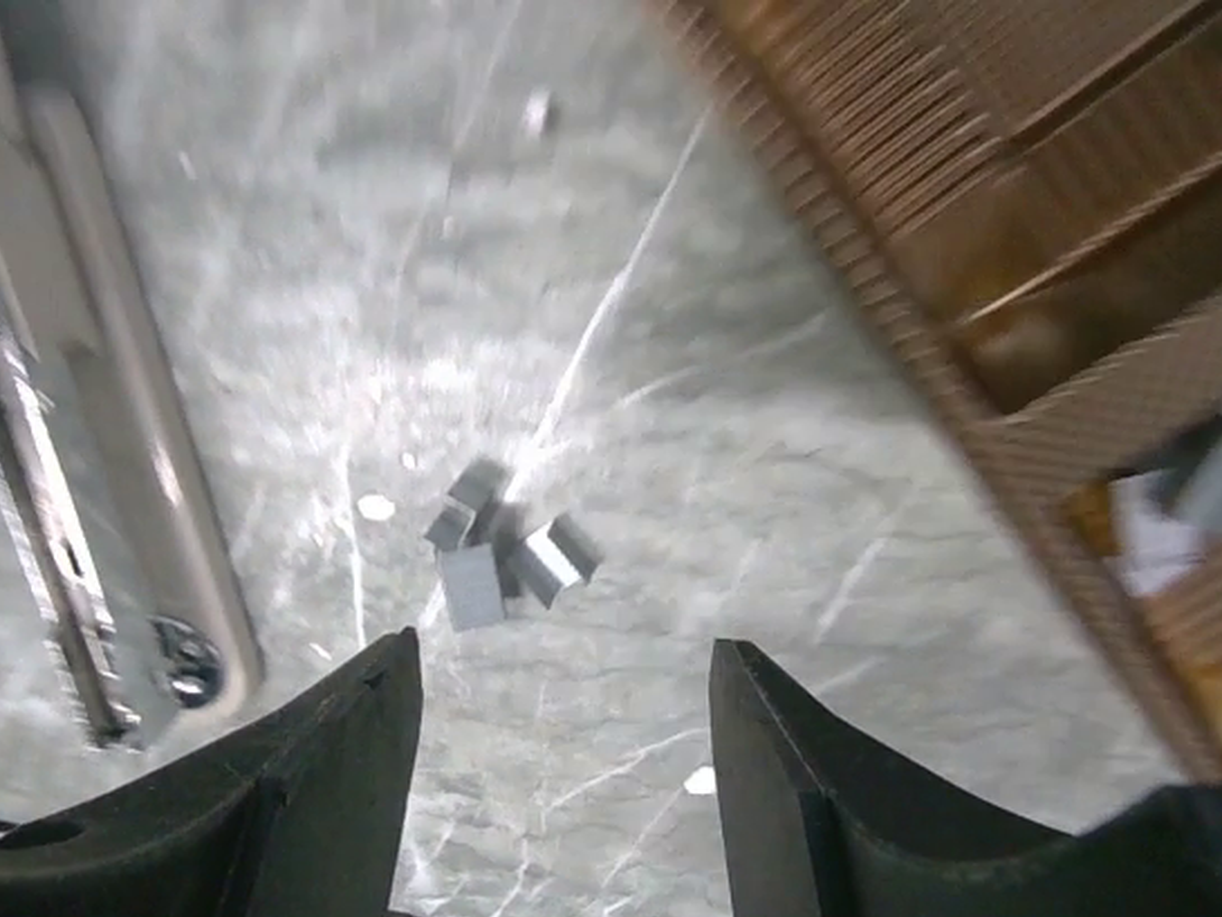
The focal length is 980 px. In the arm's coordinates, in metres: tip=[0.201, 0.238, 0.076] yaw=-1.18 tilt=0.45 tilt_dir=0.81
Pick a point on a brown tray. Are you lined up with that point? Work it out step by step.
Brown tray: at (1119, 189)
Spot straight below the gripper: (644, 475)
Offset right in the picture: about 0.083 m
Offset up in the picture: about 0.062 m
Picture right, in the arm's axes = (cos(yaw), sin(yaw)) = (cos(-1.18), sin(-1.18)) = (0.381, -0.925)
Picture up, in the arm's axes = (-sin(yaw), cos(yaw)) = (0.925, 0.381)
Move = offset right * picture right + offset up * picture up = 0.083 * (0.381, -0.925) + 0.062 * (0.925, 0.381) = (0.089, -0.053) m
Target = tip + move = (0.201, 0.238) + (0.089, -0.053) = (0.290, 0.185) m
Distance to move = sqrt(0.089^2 + (-0.053)^2) = 0.104 m
Lined up (within 0.02 m)? 0.104 >= 0.02, so no
